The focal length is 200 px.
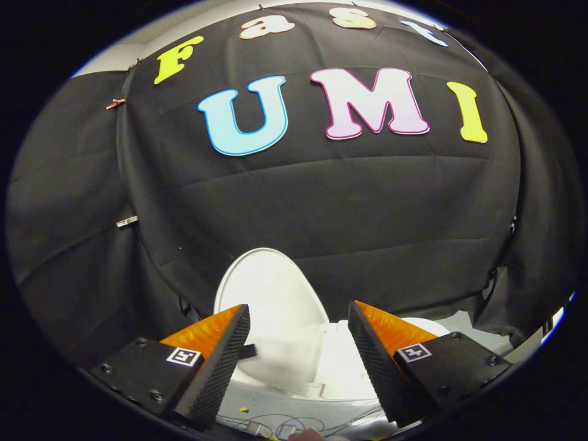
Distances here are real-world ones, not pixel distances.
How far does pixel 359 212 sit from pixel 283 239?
313mm

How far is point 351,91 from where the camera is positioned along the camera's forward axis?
52.0 centimetres

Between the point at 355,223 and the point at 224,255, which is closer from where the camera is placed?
the point at 355,223

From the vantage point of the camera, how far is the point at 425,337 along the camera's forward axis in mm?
77

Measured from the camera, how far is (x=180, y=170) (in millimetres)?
712

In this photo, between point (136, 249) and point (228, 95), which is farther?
point (136, 249)

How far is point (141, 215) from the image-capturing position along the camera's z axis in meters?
0.76

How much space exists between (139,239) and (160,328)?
654 millimetres

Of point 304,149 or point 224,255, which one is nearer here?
point 304,149

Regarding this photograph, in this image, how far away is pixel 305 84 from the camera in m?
0.53

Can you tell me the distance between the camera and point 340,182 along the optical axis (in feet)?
2.16

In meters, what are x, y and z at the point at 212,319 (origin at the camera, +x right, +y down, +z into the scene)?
(-0.057, 0.077, 0.115)

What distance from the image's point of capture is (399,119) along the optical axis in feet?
1.74

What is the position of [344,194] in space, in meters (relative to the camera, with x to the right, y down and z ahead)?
(0.174, -0.104, 0.673)

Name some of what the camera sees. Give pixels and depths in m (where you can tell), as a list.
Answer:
- black cloth wall (331,208): 0.700 m
- white toilet lid (272,300)

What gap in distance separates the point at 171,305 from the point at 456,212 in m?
1.55

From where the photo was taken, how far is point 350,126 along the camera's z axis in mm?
577

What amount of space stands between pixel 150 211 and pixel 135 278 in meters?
0.42
